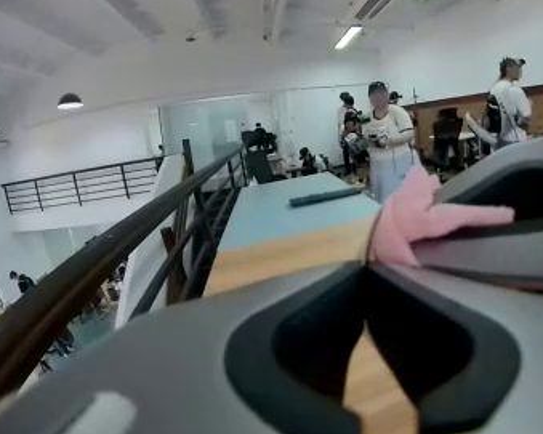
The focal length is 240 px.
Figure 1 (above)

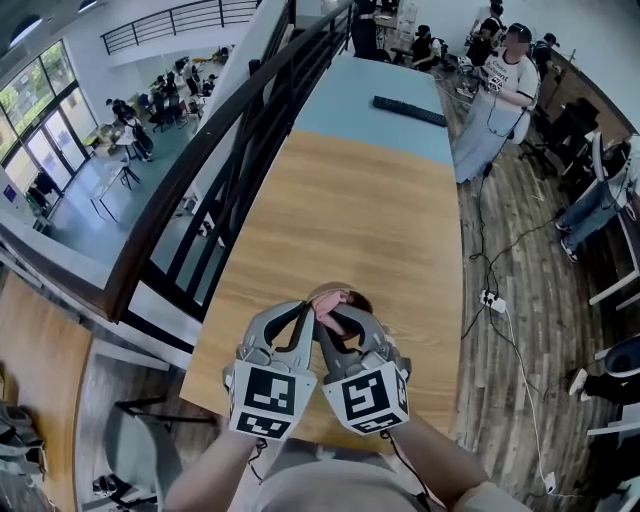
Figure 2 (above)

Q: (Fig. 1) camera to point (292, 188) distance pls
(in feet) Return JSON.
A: {"result_ft": 6.4}
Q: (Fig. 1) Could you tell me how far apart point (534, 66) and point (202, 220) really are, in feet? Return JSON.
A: {"result_ft": 13.0}
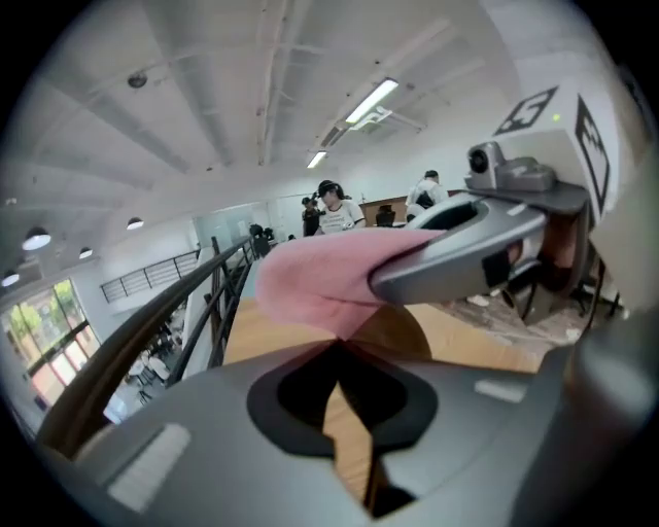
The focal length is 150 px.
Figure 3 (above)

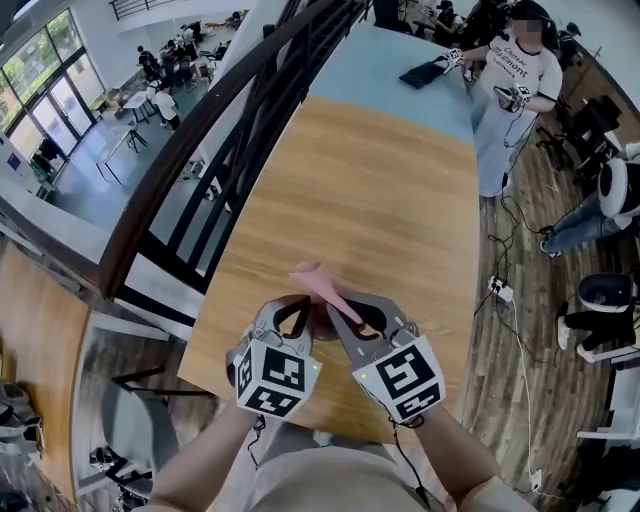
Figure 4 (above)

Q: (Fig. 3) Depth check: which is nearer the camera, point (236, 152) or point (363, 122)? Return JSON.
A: {"result": "point (363, 122)"}
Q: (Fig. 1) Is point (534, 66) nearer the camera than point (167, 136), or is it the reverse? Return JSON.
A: {"result": "point (534, 66)"}
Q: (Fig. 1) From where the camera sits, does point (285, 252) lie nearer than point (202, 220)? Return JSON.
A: {"result": true}
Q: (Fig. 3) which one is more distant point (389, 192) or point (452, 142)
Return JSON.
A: {"result": "point (389, 192)"}
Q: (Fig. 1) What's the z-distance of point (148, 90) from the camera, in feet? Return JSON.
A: {"result_ft": 17.7}
